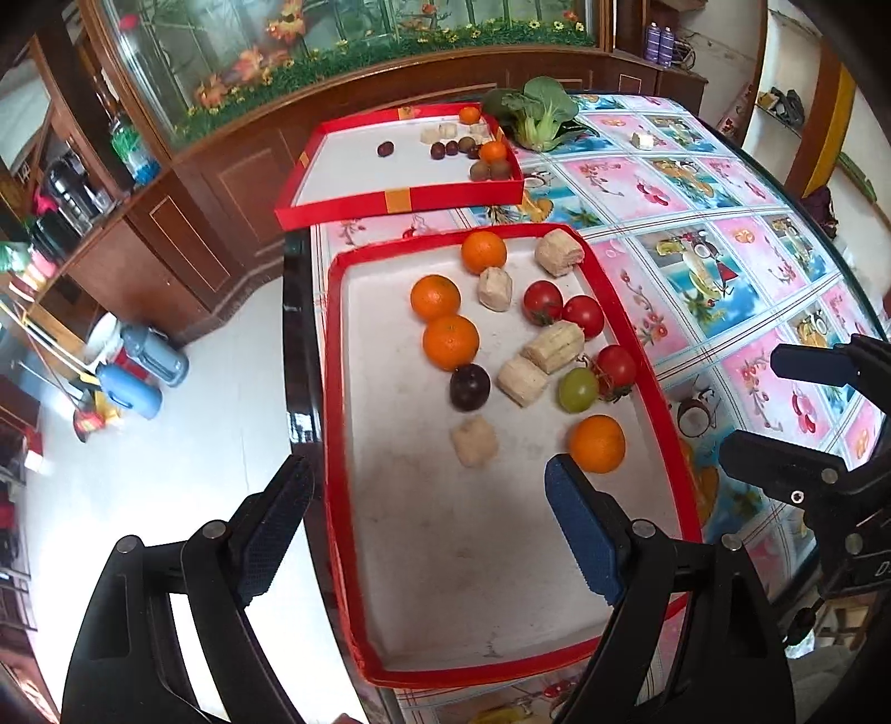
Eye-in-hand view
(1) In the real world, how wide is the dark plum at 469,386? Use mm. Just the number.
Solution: 25
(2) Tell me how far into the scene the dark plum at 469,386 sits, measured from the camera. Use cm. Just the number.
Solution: 20
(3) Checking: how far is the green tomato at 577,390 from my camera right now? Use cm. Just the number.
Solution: 20
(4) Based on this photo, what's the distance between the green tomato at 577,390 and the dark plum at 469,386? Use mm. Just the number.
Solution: 68
